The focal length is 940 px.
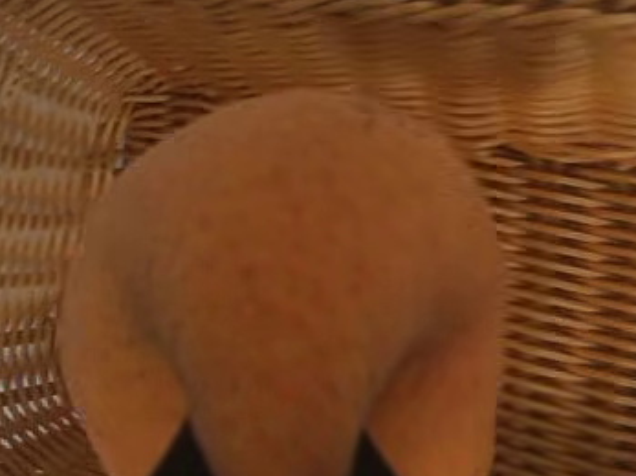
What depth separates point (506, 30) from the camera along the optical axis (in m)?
0.23

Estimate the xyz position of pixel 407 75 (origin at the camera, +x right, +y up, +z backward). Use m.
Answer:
(0.027, 0.048, -0.276)

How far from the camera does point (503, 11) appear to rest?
0.23m

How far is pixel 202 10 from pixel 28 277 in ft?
0.41

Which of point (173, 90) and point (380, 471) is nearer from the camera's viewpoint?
point (380, 471)

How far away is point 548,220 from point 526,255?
1.3 centimetres

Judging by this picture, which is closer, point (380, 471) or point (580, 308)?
point (380, 471)

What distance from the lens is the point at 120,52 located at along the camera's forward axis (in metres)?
0.33

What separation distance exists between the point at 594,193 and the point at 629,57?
0.07 meters

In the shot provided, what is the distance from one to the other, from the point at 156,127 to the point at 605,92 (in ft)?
0.55

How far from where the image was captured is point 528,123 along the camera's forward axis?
0.28 m

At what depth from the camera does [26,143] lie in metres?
0.33

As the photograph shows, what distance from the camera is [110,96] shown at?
1.132 feet

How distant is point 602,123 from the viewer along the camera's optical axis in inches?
10.75

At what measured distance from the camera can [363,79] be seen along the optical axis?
0.29 m

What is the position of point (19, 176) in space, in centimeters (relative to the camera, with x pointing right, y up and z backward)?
(-10.6, 2.2, -32.4)

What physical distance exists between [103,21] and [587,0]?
0.541 ft

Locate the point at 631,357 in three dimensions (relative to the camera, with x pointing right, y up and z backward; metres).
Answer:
(0.094, -0.036, -0.283)

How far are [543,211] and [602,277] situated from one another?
0.03 meters

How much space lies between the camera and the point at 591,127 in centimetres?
27.8
